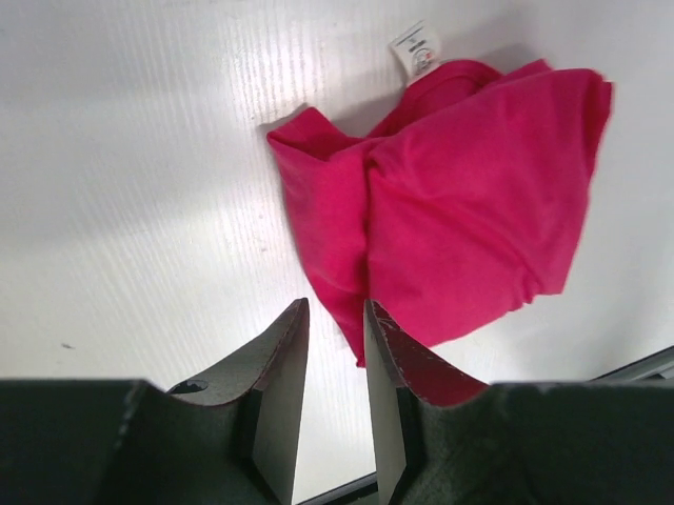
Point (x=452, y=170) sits 0.223 metres from the camera.
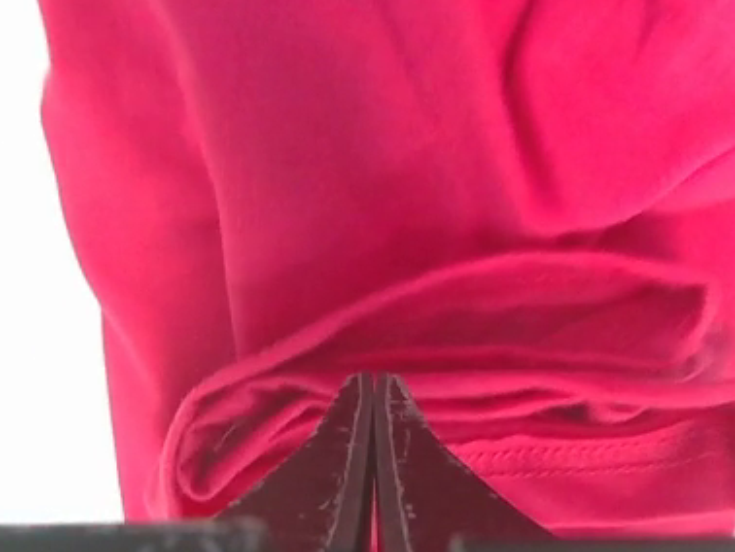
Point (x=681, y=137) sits 0.151 metres from the camera.
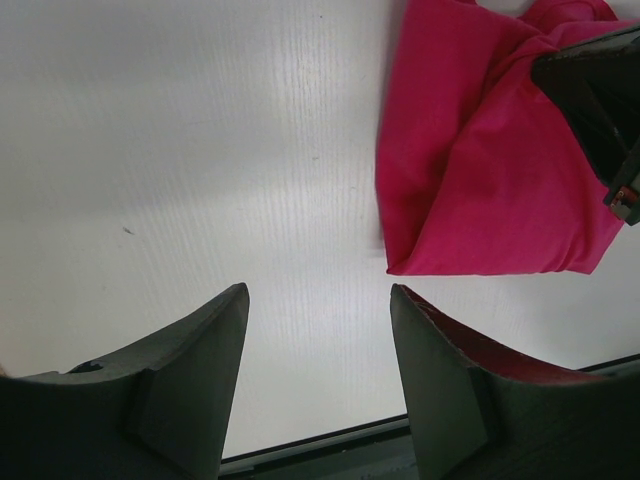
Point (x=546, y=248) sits 0.283 metres from the camera.
